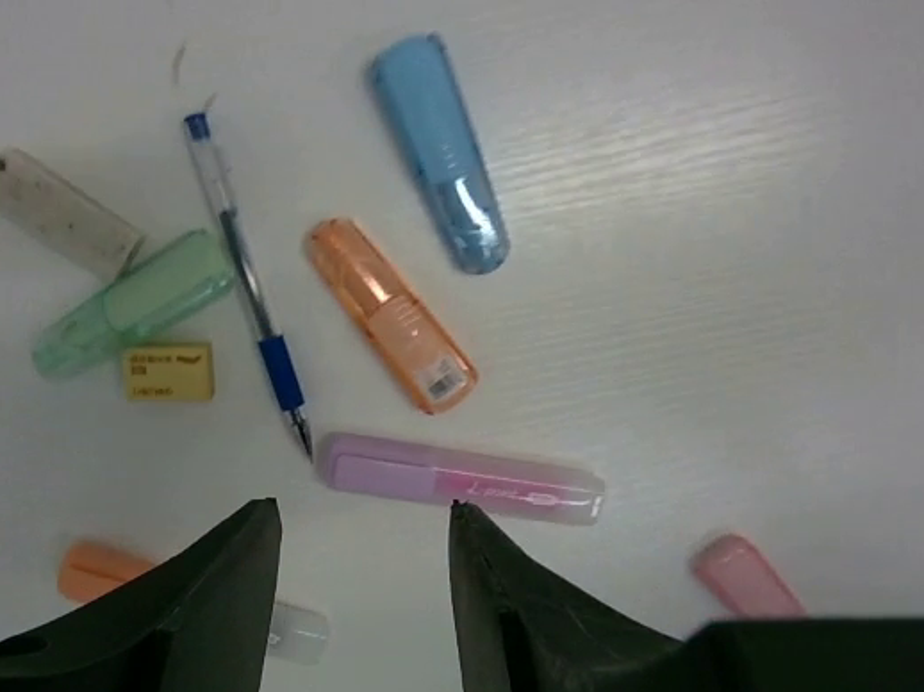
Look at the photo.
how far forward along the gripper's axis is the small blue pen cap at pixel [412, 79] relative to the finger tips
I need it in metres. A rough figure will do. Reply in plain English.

Only counting the approach direction, the small blue pen cap at pixel [412, 79] is forward of the fingertip plane by 0.16 m.

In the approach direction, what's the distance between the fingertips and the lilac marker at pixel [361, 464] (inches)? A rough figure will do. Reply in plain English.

The forward distance from the fingertips along the tool axis to the lilac marker at pixel [361, 464] is 4 in.

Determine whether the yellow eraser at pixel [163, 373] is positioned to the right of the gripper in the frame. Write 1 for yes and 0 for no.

0

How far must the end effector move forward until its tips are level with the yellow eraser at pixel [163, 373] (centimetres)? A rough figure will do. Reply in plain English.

Along the gripper's pointing direction, the yellow eraser at pixel [163, 373] lies ahead of the fingertips by 11 cm.

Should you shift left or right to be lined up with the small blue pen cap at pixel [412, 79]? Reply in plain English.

The side of the gripper that the small blue pen cap at pixel [412, 79] is on is the right.

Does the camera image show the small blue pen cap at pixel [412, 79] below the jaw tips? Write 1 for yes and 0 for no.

0.

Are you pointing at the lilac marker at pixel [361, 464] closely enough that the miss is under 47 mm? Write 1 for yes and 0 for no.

0

